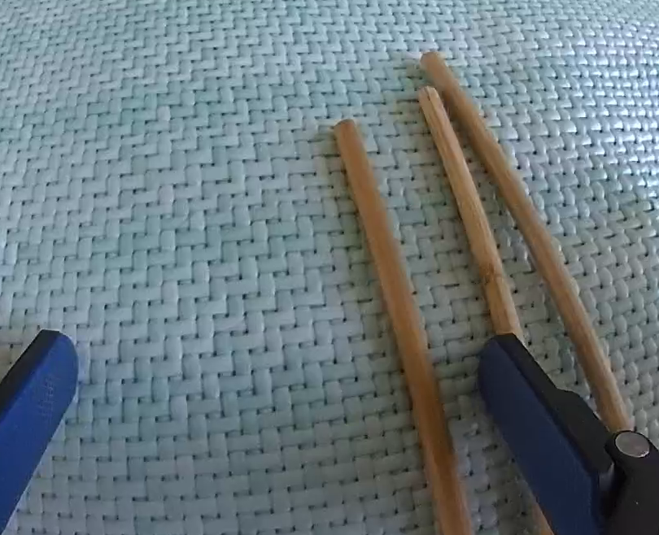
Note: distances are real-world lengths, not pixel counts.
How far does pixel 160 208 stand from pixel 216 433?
61mm

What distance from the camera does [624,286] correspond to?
0.132 metres

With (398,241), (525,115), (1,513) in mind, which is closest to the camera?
(1,513)

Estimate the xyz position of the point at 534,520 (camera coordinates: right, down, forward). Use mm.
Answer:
(51, 64, 106)

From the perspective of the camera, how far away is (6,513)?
70 mm

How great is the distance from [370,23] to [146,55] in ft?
0.262

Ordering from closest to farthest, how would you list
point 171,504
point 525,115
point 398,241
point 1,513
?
point 1,513 < point 171,504 < point 398,241 < point 525,115

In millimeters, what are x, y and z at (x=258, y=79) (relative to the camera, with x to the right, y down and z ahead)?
(-22, -59, 148)

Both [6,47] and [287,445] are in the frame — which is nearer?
[287,445]

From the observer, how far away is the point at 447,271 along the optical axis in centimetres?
13.0

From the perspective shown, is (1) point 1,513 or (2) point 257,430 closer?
(1) point 1,513

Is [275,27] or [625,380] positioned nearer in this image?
[625,380]

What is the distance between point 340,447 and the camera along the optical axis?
0.111 m

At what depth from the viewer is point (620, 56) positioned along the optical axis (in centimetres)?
17.0

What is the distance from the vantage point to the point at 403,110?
14.9cm

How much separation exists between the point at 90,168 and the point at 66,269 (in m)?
0.031

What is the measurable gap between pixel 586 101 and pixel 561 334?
89 millimetres

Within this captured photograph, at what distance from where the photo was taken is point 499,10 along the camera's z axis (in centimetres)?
17.3

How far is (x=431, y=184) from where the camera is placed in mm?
139

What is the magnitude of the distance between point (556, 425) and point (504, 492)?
0.036 metres

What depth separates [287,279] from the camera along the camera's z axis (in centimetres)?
12.5

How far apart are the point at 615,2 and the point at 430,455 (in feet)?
0.713

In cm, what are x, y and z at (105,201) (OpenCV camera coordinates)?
(-6.1, -1.7, 12.7)
